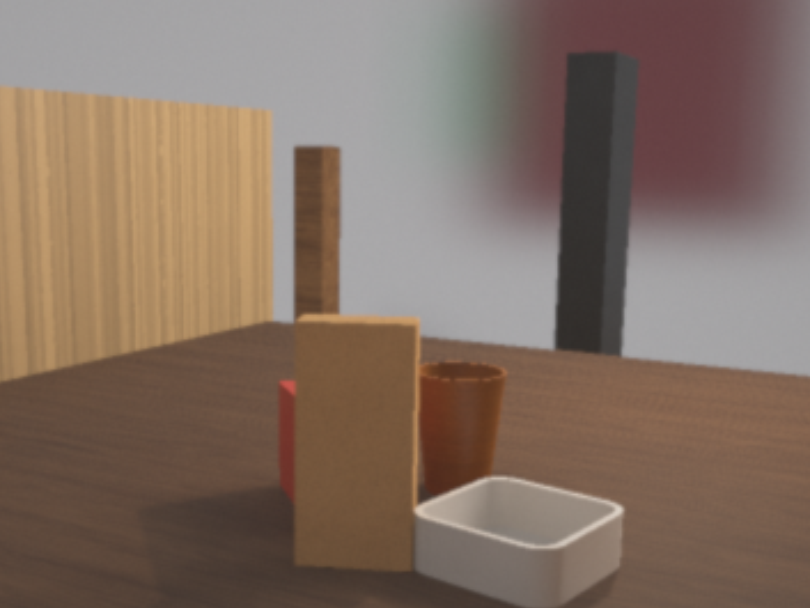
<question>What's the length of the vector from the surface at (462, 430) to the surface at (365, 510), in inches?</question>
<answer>roughly 7.1 inches</answer>
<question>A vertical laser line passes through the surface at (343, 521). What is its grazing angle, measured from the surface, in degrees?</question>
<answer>roughly 0°</answer>
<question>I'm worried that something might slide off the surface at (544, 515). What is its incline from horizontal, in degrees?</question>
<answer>roughly 90°</answer>
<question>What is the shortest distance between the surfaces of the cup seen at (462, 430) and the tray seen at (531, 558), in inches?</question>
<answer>roughly 2.7 inches</answer>
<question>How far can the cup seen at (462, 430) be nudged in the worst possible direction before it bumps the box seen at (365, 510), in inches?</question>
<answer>roughly 5.0 inches</answer>
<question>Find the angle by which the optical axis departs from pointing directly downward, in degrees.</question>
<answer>roughly 82°</answer>
